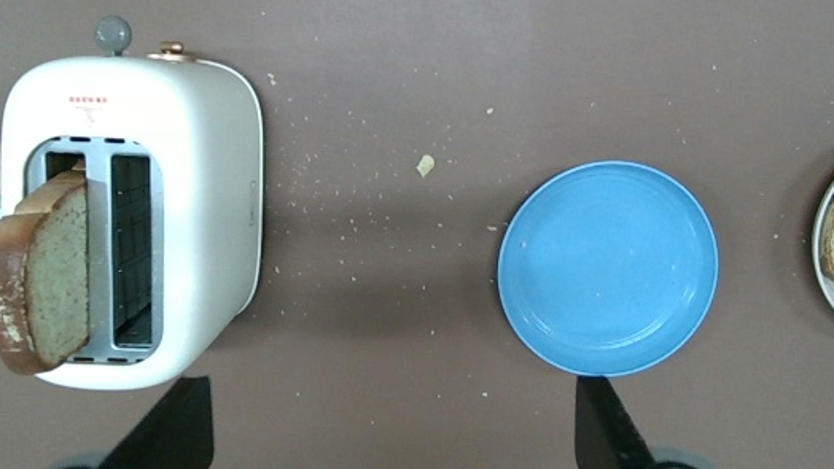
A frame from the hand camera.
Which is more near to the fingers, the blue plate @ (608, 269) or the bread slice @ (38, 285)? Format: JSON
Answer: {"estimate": "bread slice"}
